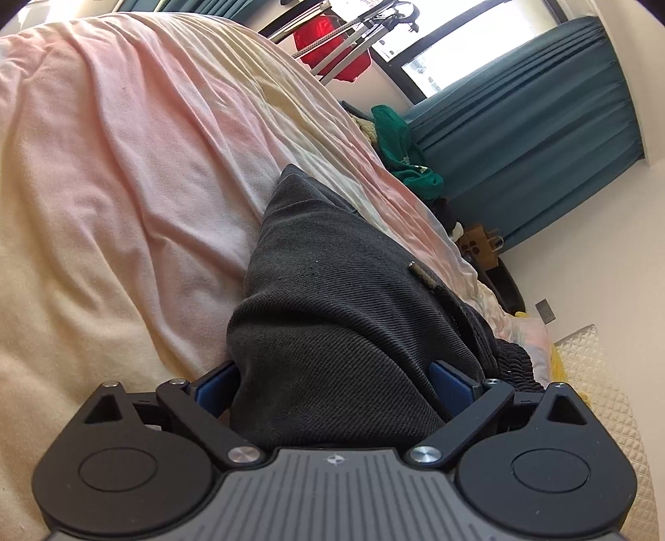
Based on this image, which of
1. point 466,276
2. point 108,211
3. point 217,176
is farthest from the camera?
point 466,276

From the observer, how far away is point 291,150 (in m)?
0.399

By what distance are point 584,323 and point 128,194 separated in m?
2.054

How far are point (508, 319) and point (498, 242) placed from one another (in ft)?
3.085

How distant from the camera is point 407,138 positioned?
1.581m

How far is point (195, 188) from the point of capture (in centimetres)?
19.6

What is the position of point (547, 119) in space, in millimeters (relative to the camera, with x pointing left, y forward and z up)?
(-1382, 1472, 1119)

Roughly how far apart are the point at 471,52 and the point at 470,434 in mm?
2180

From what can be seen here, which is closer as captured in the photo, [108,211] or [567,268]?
[108,211]

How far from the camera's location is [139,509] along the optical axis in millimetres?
37

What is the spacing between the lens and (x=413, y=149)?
65.23 inches

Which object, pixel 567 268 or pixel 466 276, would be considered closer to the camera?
pixel 466 276

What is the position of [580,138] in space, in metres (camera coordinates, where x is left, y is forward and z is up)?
(-1.708, 1.490, 1.061)

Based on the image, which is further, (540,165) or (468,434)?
(540,165)

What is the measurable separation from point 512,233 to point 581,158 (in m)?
0.847

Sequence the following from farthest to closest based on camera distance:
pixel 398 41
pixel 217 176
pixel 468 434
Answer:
1. pixel 398 41
2. pixel 217 176
3. pixel 468 434

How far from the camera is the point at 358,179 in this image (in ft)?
1.807

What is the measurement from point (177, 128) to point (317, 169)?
252mm

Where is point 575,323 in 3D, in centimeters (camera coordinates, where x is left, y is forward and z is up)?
(-143.3, 146.3, -21.1)

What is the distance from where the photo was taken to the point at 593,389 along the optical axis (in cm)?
108.8

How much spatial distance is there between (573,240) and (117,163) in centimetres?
244.7

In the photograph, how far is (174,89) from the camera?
21.2 cm

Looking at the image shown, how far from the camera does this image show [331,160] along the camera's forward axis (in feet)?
1.627
